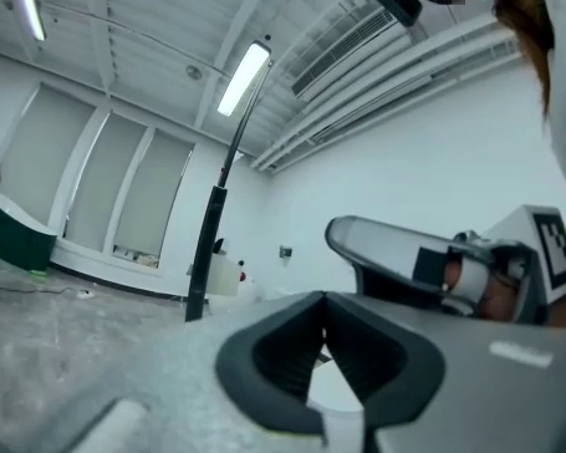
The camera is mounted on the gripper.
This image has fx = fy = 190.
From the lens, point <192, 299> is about 39 centimetres away.
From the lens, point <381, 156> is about 145 centimetres away.
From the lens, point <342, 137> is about 194 centimetres away.
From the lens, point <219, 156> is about 304 centimetres away.
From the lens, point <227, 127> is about 272 centimetres away.
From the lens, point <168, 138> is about 266 centimetres away.
